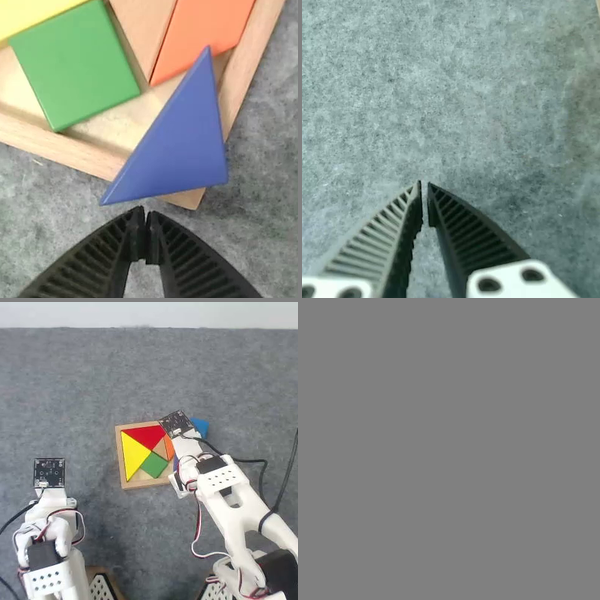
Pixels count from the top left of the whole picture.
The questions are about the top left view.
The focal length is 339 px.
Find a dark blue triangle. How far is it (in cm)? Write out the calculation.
Location: (179, 139)
Edges: (152, 123), (227, 174)
Size in the image = sqrt((227 - 152)^2 + (174 - 123)^2) = 91 px
Real size: about 3.2 cm
Distance from the camera = focal length * real size / size in the image = 339 * 3.2 / 91 = 11.9 cm
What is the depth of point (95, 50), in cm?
12.1
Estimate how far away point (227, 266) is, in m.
0.097
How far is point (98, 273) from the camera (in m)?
0.093
